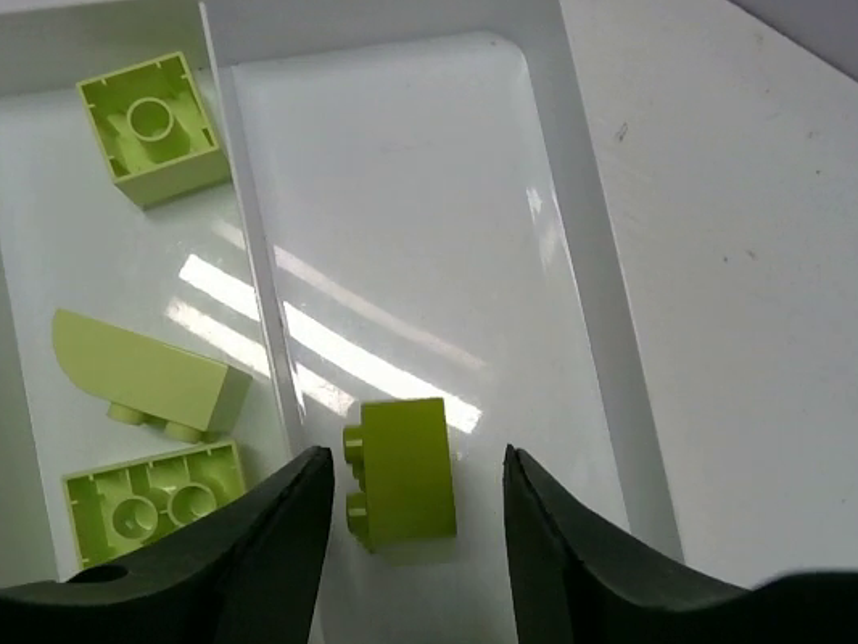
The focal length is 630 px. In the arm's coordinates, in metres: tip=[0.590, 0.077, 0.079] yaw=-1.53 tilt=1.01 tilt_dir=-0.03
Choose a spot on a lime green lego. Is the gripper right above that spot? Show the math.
Lime green lego: at (147, 113)
Spot straight below the gripper: (411, 463)
Error right in the image ≈ -0.079 m
Error up in the image ≈ 0.100 m
Image right, in the arm's axes = (cos(yaw), sin(yaw)) = (cos(-1.53), sin(-1.53)) = (0.041, -0.999)
Image up, in the arm's axes = (-sin(yaw), cos(yaw)) = (0.999, 0.041)
Move = error right * image right + error up * image up = -0.079 * (0.041, -0.999) + 0.100 * (0.999, 0.041) = (0.097, 0.083) m
Target = tip + move = (0.590, 0.077) + (0.097, 0.083) = (0.687, 0.160) m
Distance to move = sqrt(0.097^2 + 0.083^2) = 0.128 m
Lined up (within 0.02 m)? 0.128 >= 0.02, so no
